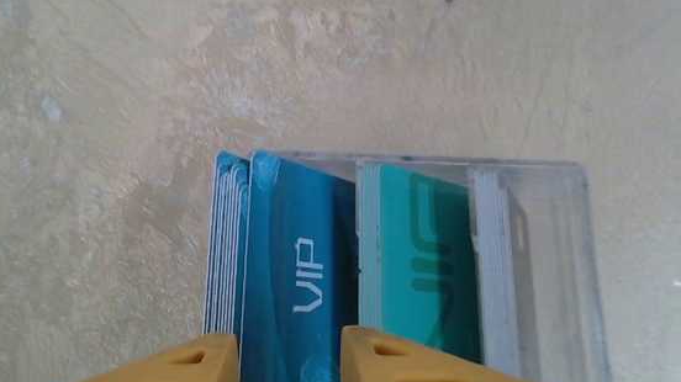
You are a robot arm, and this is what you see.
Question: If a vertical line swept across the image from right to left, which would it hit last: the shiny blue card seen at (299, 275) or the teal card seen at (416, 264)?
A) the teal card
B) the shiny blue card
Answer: B)

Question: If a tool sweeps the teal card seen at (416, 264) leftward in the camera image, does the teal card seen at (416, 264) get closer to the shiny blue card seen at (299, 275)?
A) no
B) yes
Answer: B)

